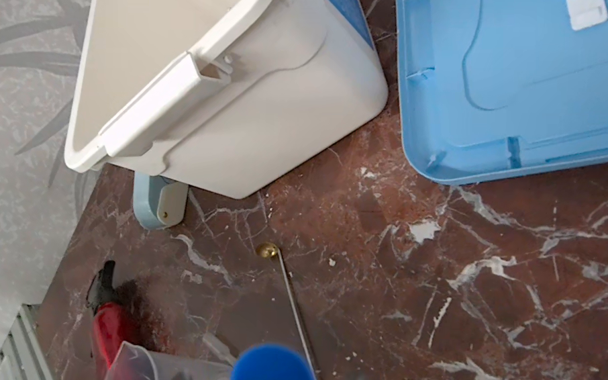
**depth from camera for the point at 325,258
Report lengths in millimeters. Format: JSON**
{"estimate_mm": 377}

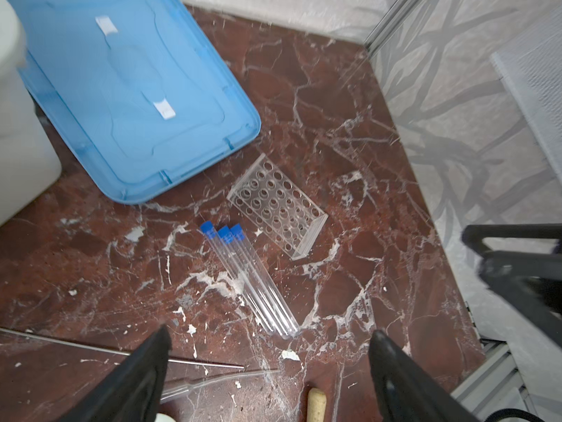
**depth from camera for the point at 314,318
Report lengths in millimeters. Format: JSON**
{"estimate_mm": 345}

